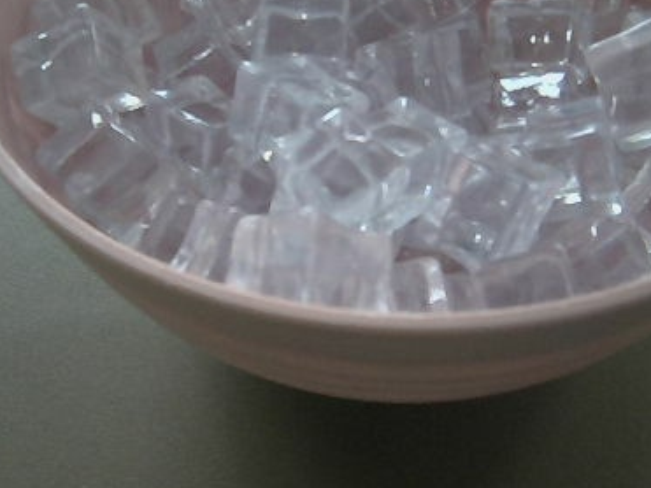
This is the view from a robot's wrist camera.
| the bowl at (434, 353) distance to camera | 13.3 centimeters |
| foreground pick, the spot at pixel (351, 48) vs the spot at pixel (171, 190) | The spot at pixel (171, 190) |
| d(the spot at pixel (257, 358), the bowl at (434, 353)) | 3.8 centimeters |
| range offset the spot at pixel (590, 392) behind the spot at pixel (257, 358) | 6.9 centimeters |
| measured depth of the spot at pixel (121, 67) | 19.3 centimeters |
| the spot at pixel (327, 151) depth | 18.7 centimeters |
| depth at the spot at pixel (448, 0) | 24.2 centimeters |
